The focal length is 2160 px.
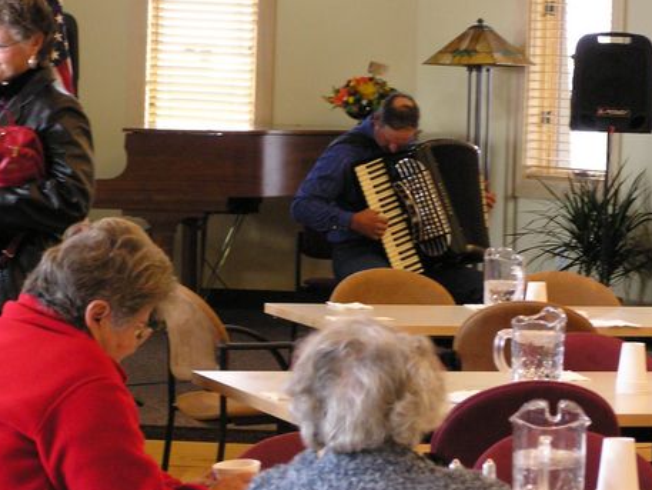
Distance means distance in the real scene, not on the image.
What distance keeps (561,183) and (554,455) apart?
34.1 feet

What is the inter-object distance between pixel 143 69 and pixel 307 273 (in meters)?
1.84

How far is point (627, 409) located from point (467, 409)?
729mm

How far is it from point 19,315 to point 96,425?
30 centimetres

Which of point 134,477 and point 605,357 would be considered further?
point 605,357

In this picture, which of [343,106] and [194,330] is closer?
[194,330]

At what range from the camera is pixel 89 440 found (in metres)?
3.34

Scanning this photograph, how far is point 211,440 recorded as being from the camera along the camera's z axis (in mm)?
9263

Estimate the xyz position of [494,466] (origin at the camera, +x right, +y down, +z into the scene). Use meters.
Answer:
(0.29, 0.39, 3.77)

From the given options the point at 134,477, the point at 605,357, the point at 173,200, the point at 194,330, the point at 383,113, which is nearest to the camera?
the point at 134,477

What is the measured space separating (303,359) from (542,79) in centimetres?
1131

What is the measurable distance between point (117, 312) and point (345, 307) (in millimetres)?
4319

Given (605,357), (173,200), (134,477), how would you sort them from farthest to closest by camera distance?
(173,200)
(605,357)
(134,477)

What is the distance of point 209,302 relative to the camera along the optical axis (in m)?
14.8

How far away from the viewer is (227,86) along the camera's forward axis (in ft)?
50.0

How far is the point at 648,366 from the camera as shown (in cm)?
643

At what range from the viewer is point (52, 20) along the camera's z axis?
5.49 meters

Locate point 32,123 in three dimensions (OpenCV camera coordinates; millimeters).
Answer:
(-745, -307, 5492)

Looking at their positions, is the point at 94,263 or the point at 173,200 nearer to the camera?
the point at 94,263

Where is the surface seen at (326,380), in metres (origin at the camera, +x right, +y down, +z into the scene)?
(0.00, 0.19, 3.02)

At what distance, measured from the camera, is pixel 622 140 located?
45.0 feet

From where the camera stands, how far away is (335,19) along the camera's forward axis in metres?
15.1

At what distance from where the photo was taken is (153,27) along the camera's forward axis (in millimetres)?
15191
